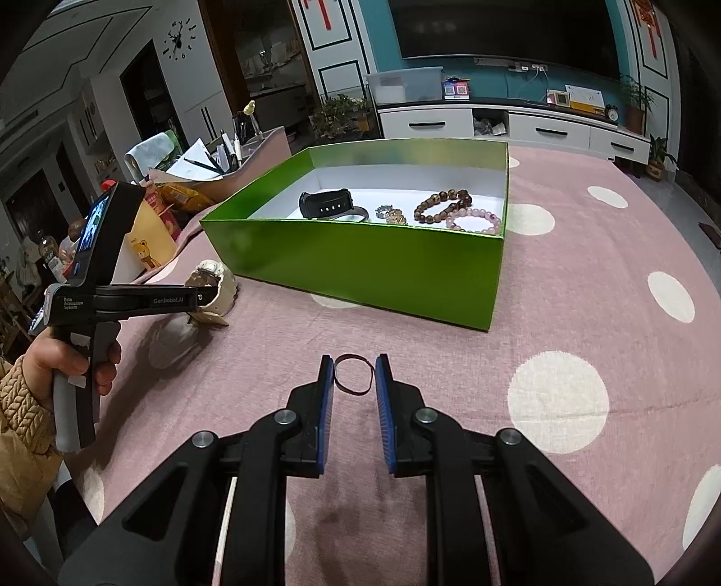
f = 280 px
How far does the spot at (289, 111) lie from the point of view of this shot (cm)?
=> Approximately 300.9 cm.
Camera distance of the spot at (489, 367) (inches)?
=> The depth is 6.1 in.
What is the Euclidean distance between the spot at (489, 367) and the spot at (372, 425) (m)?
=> My estimate is 0.080 m.
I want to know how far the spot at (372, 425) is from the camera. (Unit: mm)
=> The spot at (372, 425) sits about 146 mm away.
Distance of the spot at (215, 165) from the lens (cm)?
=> It's about 42.6 cm away.
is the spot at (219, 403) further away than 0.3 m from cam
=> Nope
